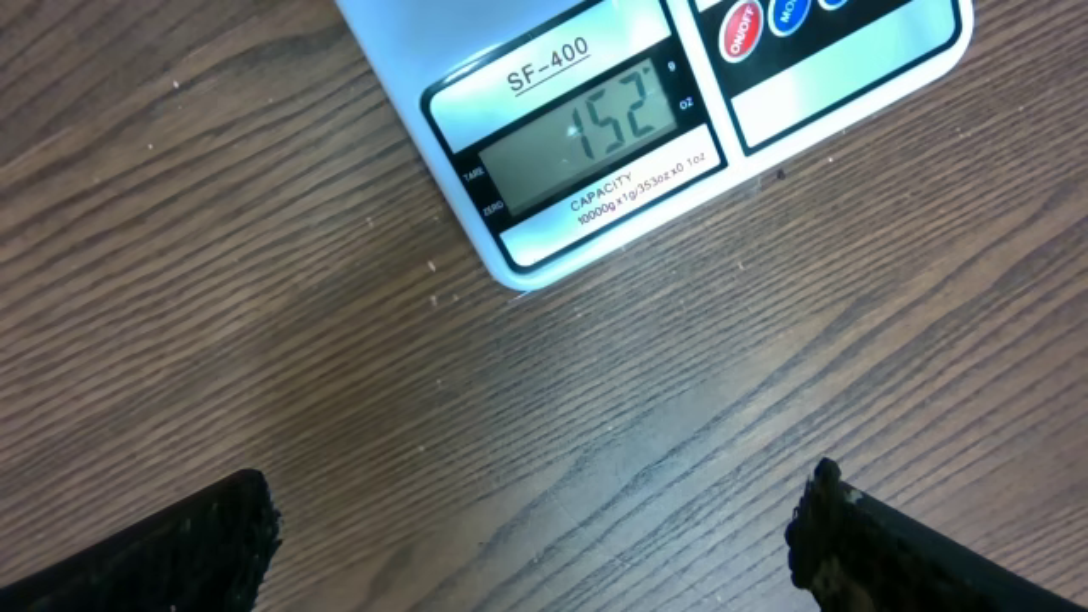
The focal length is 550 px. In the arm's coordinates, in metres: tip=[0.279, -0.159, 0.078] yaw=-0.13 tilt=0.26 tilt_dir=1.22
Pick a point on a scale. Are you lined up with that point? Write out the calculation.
Scale: at (595, 111)
Going straight down, the gripper lands at: (527, 357)
Error right in the picture ≈ 0.017 m
Error up in the picture ≈ 0.074 m
Picture right, in the arm's axes = (cos(yaw), sin(yaw)) = (cos(-0.13), sin(-0.13)) = (0.992, -0.130)
Picture up, in the arm's axes = (-sin(yaw), cos(yaw)) = (0.130, 0.992)
Move = error right × picture right + error up × picture up = 0.017 × (0.992, -0.130) + 0.074 × (0.130, 0.992) = (0.026, 0.071) m
New position = tip + move = (0.279, -0.159) + (0.026, 0.071) = (0.305, -0.088) m
Length of the move = √(0.026² + 0.071²) = 0.076 m
Lined up (within 0.02 m)? 0.076 ≥ 0.02, so no
